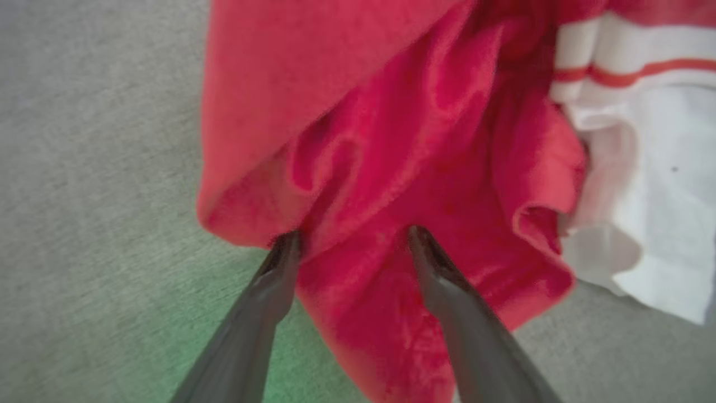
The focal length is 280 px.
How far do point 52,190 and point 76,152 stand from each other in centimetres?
1.6

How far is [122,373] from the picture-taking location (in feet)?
0.294

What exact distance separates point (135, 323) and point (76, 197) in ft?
0.172

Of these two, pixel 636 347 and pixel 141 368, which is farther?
pixel 636 347

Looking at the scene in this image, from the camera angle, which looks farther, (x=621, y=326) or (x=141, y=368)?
(x=621, y=326)

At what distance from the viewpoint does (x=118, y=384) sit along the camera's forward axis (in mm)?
89

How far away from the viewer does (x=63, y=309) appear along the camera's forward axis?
9.1cm

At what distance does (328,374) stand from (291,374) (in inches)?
0.52

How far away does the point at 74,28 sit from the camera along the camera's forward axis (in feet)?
0.370

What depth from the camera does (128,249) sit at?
9.7 centimetres

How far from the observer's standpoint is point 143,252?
0.097 metres

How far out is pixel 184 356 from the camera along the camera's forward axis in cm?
9.2

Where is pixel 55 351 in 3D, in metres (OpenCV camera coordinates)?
(-0.105, 0.054, 0.089)

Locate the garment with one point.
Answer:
(391,140)

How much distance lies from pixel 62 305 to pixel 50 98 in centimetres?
8.3

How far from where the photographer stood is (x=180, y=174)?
0.337 ft

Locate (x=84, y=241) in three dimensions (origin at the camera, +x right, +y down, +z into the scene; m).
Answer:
(-0.098, 0.017, 0.096)
